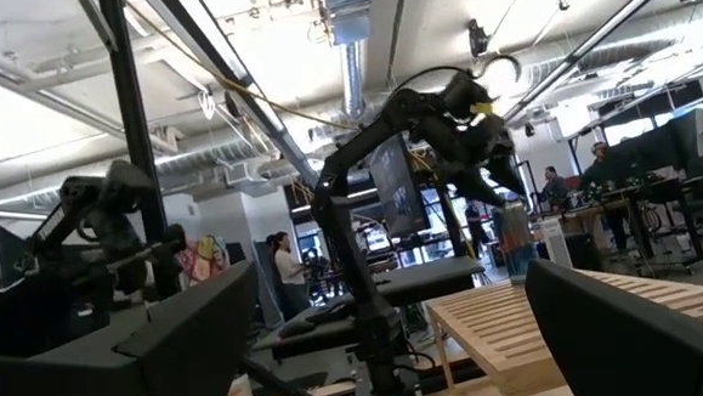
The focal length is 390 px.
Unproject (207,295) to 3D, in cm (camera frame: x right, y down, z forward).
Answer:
(-3.0, 2.0, 8.2)

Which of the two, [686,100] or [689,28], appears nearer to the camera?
[689,28]

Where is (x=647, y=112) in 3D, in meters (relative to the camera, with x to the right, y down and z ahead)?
(3.983, -1.150, 5.181)

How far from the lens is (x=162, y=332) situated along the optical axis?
0.217ft

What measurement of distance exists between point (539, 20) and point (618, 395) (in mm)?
4862

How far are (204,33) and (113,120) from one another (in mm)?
2353

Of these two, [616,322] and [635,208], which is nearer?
[616,322]

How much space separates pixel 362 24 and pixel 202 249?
354.0 cm

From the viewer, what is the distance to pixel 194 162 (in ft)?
16.813

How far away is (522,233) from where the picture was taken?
0.636m

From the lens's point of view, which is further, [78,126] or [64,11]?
[78,126]

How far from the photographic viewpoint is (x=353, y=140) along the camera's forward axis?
2.502 ft

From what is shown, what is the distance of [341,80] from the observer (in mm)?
4370

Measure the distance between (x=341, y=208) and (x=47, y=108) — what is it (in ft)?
12.586

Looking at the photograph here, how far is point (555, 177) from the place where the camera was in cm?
504.4

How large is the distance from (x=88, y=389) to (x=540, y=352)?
37.8 centimetres

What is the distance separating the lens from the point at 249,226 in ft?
18.075

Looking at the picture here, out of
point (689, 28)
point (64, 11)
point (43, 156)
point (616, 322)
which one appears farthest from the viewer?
point (689, 28)

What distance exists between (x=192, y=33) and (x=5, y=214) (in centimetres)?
371.8

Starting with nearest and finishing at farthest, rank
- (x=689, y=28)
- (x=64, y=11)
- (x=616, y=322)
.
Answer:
(x=616, y=322) < (x=64, y=11) < (x=689, y=28)

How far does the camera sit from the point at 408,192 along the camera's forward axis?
3.916ft

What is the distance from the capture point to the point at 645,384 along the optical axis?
6.7cm

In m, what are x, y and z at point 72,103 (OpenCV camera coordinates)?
(-2.474, -0.834, 3.537)
